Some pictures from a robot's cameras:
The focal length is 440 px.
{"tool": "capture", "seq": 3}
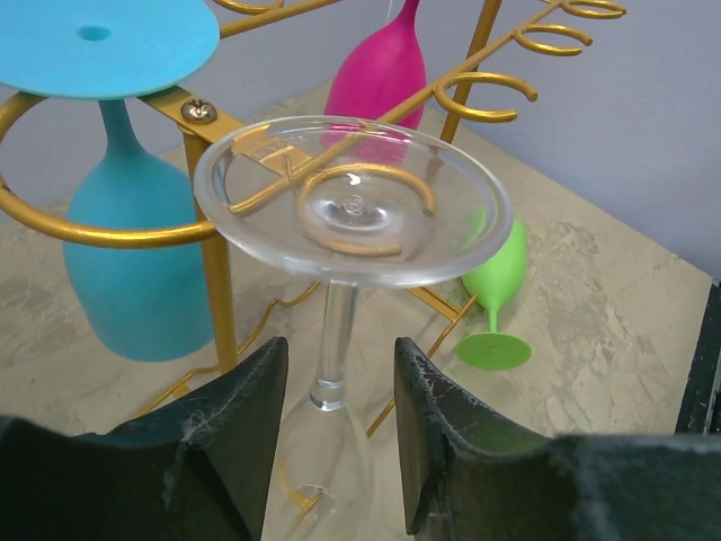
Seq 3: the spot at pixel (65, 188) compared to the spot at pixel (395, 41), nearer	spot at pixel (395, 41)
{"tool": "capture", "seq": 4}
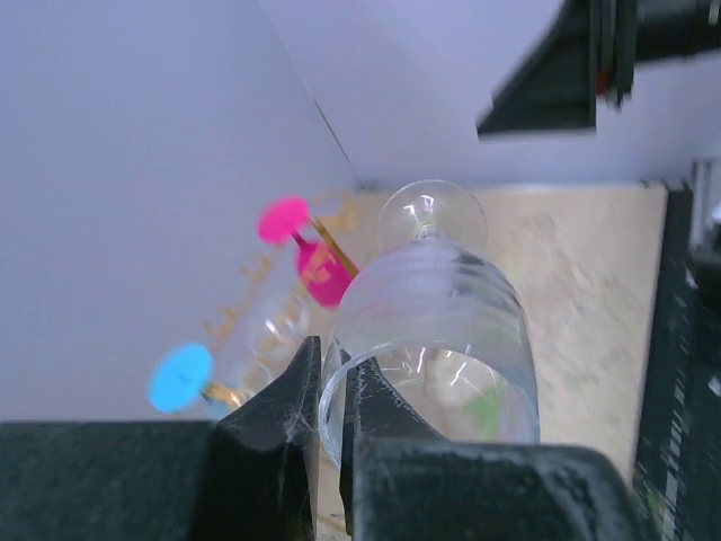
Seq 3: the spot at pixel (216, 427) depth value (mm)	74
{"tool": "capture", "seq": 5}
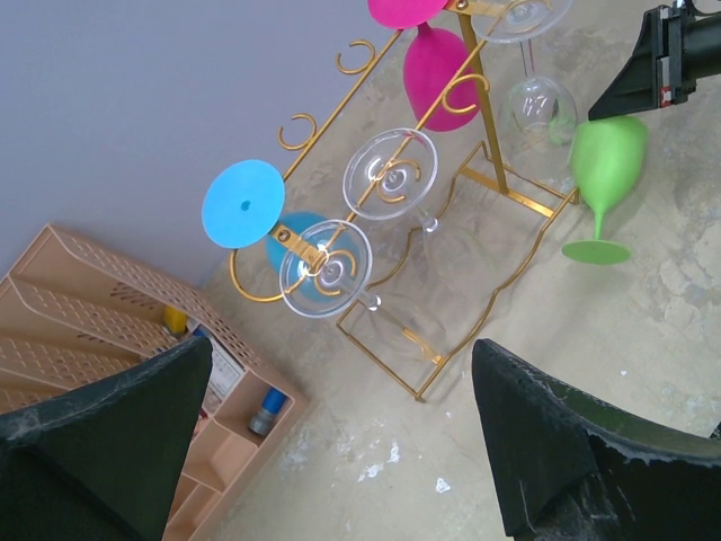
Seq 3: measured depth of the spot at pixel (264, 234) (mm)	88
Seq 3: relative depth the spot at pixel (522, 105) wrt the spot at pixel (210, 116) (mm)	625
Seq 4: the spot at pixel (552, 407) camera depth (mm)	605
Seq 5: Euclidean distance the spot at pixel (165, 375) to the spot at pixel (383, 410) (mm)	511
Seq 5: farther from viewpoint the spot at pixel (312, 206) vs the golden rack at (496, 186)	spot at pixel (312, 206)
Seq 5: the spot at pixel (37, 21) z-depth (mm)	453
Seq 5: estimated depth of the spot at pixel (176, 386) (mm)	119
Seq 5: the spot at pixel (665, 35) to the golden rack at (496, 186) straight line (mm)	236
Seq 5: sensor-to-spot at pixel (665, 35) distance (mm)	439
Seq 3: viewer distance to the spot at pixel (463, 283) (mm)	527
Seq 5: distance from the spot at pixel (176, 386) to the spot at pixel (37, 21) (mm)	531
